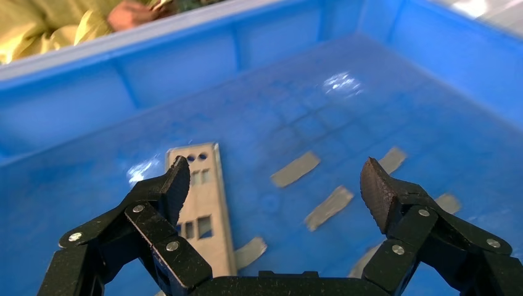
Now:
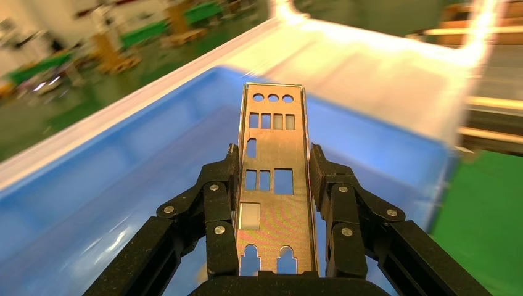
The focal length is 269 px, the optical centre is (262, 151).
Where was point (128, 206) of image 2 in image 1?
[225, 114]
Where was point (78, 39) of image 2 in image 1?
out of view
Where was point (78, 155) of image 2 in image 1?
[187, 38]
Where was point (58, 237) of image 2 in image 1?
[149, 126]
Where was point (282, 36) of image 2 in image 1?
out of view
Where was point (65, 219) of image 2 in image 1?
[158, 110]
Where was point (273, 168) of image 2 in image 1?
moved
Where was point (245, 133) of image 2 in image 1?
moved
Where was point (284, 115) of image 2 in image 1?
moved
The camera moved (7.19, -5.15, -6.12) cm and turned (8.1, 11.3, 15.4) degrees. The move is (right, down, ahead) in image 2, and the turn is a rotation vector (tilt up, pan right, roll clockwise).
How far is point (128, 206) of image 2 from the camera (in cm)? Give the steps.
Match in image 1: (225, 114)
Lens distortion: small
Corrected for the turn = (225, 114) rotated by (-8.1, -11.3, -15.4) degrees = (166, 170)
Disparity in x = 166 − 128 = 38 px
Pixels from centre = 166 − 262 = -96 px
Depth = (focal length × move right − pixels from centre × move ahead) / disparity = (269 × 7.19 − (-96) × (-6.12)) / 38 = (1934.11 − 587.52) / 38 = 1346.59 / 38 = 35.4 cm
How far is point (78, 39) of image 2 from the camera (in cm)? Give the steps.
Match in image 1: out of view, so can't triangulate
Depth by eye ≈ 329.4 cm
